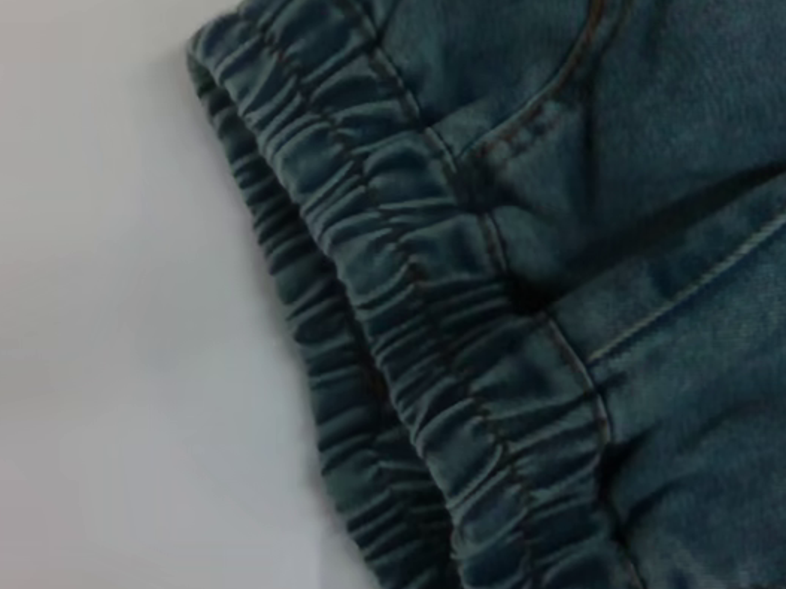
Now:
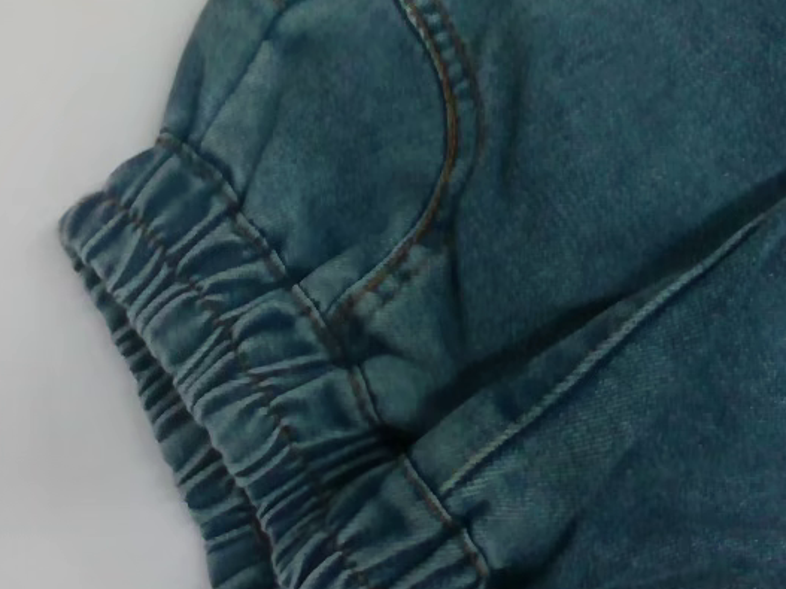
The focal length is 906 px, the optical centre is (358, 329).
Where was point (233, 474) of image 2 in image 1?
[354, 307]
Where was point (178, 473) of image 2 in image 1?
[290, 306]
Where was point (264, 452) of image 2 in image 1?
[390, 287]
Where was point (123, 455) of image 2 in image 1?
[232, 288]
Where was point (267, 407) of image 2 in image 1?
[396, 243]
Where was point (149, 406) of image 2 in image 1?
[264, 240]
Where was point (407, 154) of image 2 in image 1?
[551, 7]
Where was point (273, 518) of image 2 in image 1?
[389, 355]
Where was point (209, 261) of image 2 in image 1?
[343, 94]
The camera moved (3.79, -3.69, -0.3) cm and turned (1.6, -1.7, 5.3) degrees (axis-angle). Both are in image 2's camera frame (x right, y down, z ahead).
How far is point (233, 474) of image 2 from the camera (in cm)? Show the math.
In image 1: (354, 307)
Lens distortion: small
With the camera's turn undone = (354, 307) rotated by (-1.6, 1.7, -5.3) degrees = (380, 331)
Disparity in x = 380 - 233 = 147 px
Pixels from centre = 380 - 358 = 22 px
Depth = (focal length × move right - pixels from centre × move ahead) / disparity = (906 × 3.79 - 22 × (-0.3)) / 147 = (3433.74 - (-6.6)) / 147 = 3440.34 / 147 = 23.4 cm
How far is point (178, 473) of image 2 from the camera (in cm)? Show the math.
In image 1: (290, 306)
Lens distortion: small
With the camera's turn undone = (290, 306) rotated by (-1.6, 1.7, -5.3) degrees = (316, 336)
Disparity in x = 316 - 178 = 138 px
Pixels from centre = 316 - 358 = -42 px
Depth = (focal length × move right - pixels from centre × move ahead) / disparity = (906 × 3.79 - (-42) × (-0.3)) / 138 = (3433.74 - 12.6) / 138 = 3421.14 / 138 = 24.8 cm
